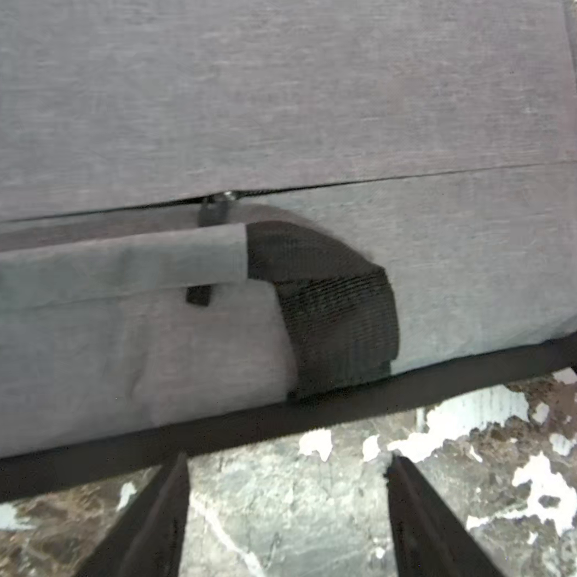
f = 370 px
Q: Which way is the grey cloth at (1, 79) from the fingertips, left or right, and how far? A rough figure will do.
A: 9 centimeters left
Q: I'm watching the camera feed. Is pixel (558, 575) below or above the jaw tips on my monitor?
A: below
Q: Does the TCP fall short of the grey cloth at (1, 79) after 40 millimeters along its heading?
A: yep
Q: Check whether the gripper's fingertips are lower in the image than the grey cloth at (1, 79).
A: yep
